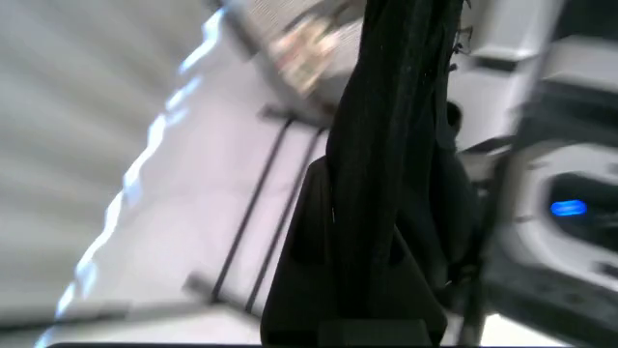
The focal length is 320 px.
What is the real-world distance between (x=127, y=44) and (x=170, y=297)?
3.185 ft

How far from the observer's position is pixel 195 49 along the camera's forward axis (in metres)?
1.492

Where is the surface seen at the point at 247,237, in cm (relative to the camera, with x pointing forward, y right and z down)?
(115.0, -22.3, 22.7)

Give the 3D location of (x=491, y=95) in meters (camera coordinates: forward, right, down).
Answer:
(1.075, 0.633, -0.278)

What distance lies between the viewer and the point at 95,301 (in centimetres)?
124.7

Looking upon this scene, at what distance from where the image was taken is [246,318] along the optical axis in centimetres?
104.7

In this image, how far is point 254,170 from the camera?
1.239 metres

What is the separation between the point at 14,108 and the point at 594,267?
1383 mm

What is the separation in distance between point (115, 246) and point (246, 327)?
691 millimetres

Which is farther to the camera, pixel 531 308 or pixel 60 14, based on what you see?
pixel 60 14

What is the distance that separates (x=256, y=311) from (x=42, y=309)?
89.9cm

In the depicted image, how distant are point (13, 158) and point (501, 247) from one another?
1330mm

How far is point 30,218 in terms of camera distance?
42.80 inches

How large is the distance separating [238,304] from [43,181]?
2.665ft

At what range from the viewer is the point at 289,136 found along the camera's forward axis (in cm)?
123.8

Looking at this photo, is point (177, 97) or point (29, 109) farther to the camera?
point (177, 97)

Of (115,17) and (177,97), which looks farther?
(177,97)

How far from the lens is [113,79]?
117.9 centimetres

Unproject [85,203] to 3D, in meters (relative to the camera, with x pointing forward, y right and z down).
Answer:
(1.247, -0.899, 0.112)

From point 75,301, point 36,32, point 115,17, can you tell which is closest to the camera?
point 36,32

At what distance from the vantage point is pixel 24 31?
35.82 inches

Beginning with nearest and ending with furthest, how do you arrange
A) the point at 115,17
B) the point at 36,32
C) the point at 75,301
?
the point at 36,32
the point at 115,17
the point at 75,301

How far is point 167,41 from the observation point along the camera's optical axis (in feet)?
4.352
